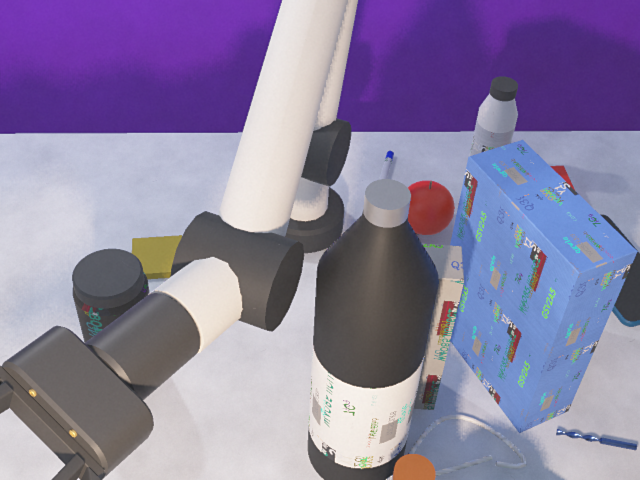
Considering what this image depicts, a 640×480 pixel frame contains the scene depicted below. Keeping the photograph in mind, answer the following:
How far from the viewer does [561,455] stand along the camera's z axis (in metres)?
0.787

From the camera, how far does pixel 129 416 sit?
1.680ft

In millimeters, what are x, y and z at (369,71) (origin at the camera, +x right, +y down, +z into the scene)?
(72, -243, 1247)

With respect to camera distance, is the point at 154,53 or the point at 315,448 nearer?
the point at 315,448

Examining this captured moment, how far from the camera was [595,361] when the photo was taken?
0.864 metres

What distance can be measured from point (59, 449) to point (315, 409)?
249 mm

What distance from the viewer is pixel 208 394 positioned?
32.23 inches

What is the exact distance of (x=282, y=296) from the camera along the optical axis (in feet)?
2.052

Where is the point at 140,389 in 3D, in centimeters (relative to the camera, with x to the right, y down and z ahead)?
(-11.1, 9.3, 53.5)

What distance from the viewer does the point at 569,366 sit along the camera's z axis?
751mm

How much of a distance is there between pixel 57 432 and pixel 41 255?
470 mm

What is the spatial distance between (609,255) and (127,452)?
38.3 cm

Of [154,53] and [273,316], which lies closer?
[273,316]

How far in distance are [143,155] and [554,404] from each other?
1.865 feet

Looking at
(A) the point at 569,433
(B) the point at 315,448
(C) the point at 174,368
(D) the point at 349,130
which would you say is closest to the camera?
(C) the point at 174,368

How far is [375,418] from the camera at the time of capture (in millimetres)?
673

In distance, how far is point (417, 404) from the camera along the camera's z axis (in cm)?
81.0

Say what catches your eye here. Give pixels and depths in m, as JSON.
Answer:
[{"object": "bottle", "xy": [369, 339], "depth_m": 0.602}]
